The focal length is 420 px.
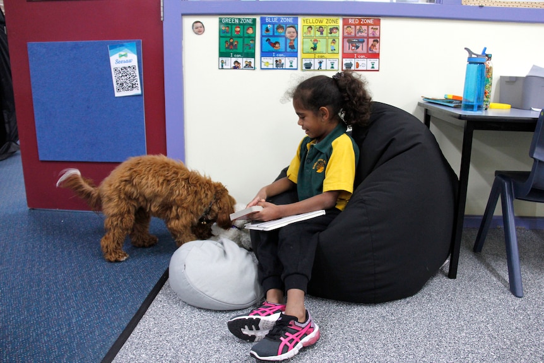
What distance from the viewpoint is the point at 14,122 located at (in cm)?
438

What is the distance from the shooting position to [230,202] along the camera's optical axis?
215cm

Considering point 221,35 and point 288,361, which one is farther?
point 221,35

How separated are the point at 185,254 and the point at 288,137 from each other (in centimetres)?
103

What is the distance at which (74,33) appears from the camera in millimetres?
2527

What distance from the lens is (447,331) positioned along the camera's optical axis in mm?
1539

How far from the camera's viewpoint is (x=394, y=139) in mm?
1802

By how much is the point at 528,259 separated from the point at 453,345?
38.3 inches

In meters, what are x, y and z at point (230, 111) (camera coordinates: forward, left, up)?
(2.48, 0.24, 0.41)

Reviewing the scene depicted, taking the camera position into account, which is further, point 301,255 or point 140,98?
point 140,98

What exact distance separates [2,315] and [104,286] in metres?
0.39

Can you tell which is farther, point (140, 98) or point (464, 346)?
point (140, 98)

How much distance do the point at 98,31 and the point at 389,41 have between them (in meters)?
1.70

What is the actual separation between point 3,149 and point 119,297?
343 cm

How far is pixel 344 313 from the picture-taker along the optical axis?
1659mm

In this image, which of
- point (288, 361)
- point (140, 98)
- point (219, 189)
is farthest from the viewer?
point (140, 98)

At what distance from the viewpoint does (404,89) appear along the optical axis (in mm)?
2408

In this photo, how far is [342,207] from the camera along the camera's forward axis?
72.2 inches

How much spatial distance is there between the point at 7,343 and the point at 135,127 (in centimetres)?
142

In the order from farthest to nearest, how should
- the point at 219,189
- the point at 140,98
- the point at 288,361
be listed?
1. the point at 140,98
2. the point at 219,189
3. the point at 288,361

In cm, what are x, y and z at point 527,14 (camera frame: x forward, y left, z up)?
(230, -139, 91)

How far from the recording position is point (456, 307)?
170 centimetres

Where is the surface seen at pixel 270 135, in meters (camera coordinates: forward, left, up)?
(2.49, 0.01, 0.27)
